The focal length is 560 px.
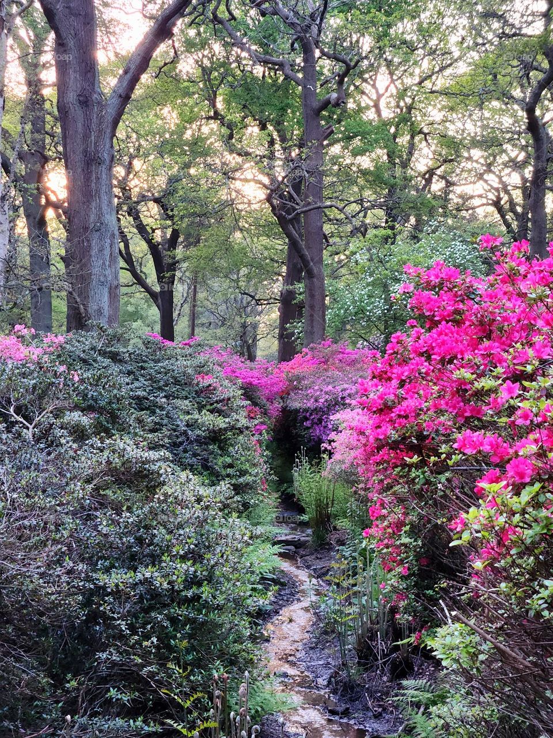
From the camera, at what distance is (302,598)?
17.7 ft

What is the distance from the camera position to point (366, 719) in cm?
345

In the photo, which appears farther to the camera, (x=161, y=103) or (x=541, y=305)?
(x=161, y=103)

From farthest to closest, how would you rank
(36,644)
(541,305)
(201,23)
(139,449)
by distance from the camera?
1. (201,23)
2. (139,449)
3. (541,305)
4. (36,644)

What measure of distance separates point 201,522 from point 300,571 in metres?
3.38

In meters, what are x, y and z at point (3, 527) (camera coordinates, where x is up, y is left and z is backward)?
(-0.67, 1.16, -2.36)

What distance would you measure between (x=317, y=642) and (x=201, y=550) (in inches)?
78.7

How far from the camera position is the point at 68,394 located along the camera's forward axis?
4.28 metres

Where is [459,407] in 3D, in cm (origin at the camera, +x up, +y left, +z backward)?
(-20, -94, -285)

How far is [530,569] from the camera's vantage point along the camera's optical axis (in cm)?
183

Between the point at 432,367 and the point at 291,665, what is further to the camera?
the point at 291,665

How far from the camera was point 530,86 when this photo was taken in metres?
13.2

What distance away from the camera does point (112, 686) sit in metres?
2.56

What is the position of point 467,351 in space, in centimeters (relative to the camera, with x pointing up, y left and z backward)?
(9, -104, -303)

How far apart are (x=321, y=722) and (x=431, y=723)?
1.20 meters

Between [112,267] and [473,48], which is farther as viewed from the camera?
[473,48]

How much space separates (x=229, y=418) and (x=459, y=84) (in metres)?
15.4

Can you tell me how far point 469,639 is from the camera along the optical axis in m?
2.05

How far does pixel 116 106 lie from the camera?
8242 millimetres

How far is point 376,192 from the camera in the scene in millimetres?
16906

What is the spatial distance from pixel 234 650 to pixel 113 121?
7733 mm

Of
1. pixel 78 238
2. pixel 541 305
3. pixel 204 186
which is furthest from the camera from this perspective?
pixel 204 186

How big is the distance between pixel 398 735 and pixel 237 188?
1196 cm
